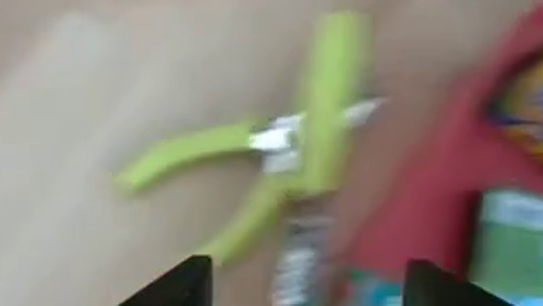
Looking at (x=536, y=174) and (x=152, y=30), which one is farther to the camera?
(x=536, y=174)

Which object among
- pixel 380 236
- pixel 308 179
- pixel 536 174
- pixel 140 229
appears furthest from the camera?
pixel 536 174

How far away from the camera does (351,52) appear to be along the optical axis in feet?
0.777

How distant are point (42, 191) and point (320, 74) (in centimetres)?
14.2

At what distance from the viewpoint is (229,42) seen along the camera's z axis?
294mm

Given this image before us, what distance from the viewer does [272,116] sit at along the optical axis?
29.0 cm

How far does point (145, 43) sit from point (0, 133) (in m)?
0.083

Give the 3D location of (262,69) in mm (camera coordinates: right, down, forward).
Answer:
(-5, -43, 294)

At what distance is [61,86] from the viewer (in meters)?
0.273

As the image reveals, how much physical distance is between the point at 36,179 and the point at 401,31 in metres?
0.206

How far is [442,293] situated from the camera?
8.8 centimetres

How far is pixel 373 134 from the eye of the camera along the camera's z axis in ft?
0.978

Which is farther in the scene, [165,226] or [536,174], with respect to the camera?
[536,174]

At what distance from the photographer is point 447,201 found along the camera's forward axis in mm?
297

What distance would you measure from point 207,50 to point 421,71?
0.118 metres

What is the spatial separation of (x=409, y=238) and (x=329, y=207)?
0.046 metres

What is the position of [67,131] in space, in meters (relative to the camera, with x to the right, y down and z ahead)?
(-0.100, -0.010, 0.270)

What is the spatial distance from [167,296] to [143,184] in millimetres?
181

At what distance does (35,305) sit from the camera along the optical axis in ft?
0.826

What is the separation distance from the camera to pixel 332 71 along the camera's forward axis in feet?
0.773

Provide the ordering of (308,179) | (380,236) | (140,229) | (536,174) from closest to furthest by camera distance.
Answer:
(308,179), (140,229), (380,236), (536,174)

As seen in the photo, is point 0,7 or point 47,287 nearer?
point 47,287

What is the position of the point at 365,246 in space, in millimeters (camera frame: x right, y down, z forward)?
(48, 48, 285)
